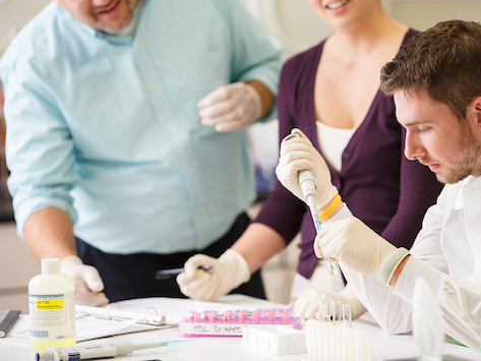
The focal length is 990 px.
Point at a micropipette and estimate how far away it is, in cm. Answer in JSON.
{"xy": [310, 198], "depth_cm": 190.1}
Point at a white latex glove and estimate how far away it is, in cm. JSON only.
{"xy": [353, 245], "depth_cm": 180.0}
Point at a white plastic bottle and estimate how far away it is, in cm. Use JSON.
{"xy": [51, 308], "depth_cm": 183.6}
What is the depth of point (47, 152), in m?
2.467
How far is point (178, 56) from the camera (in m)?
2.658
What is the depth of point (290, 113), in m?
2.465
